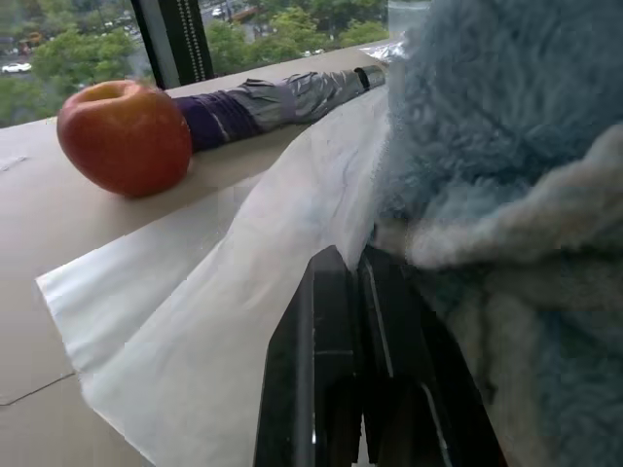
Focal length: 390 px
1. How far away does the point at (531, 47) sit from the point where this was shot? Measure in centimeters. Format: JSON
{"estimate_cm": 6}
2. Compare the depth of the point at (195, 111) and the point at (513, 375). Which is farther? Format: JSON
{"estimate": "point at (195, 111)"}
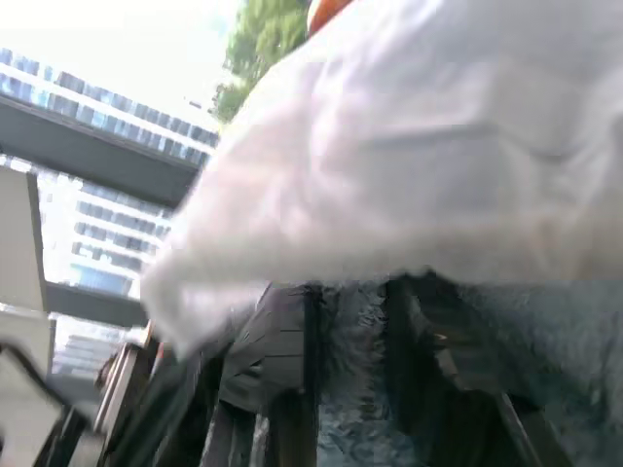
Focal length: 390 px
3. How far away does the point at (317, 417) sit from the point where this was shot? Measure in centimeters. Format: JSON
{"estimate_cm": 6}
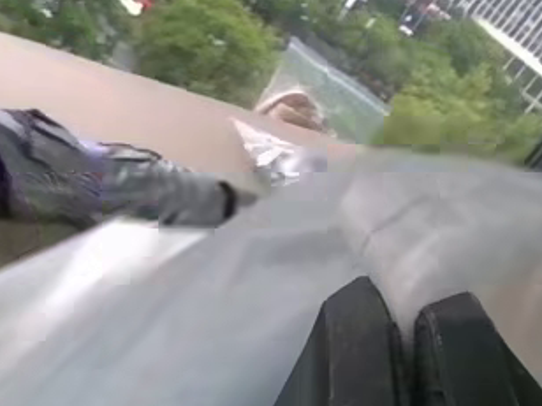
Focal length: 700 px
4. How far away does the point at (215, 201) sit from the point where this was shot? Measure in centimeters. Format: JSON
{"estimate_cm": 35}
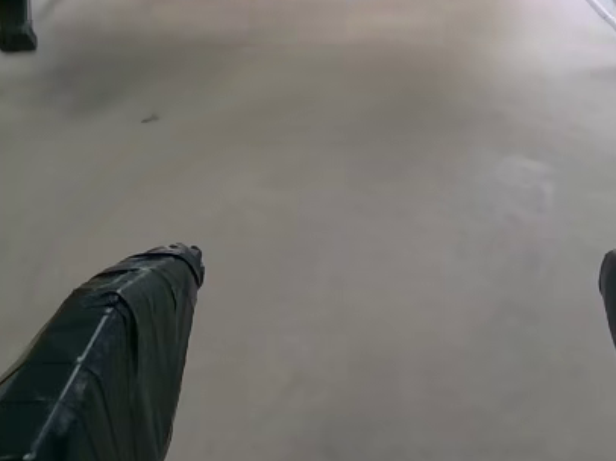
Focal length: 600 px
5. How far away does the point at (18, 94) sit from the point where this was shot? Measure in centimeters. Format: JSON
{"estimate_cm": 26}
